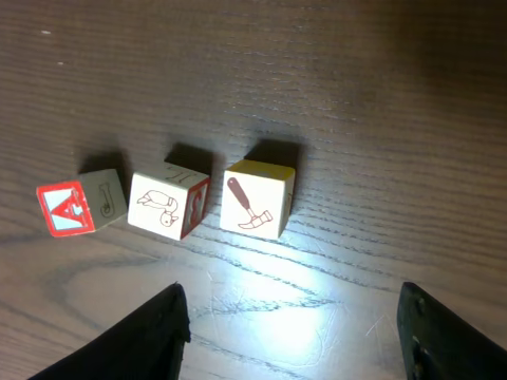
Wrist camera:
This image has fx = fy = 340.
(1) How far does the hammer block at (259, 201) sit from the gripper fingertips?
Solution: 7.5 centimetres.
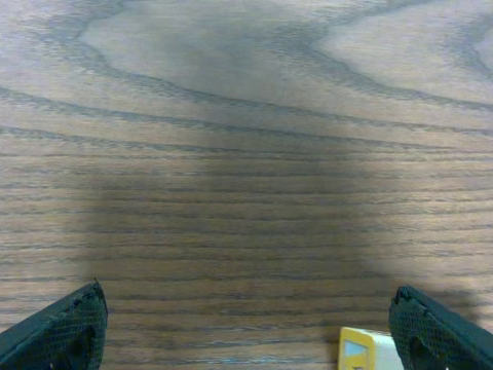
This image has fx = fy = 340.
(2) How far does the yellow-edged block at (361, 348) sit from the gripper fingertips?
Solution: 4.8 centimetres.
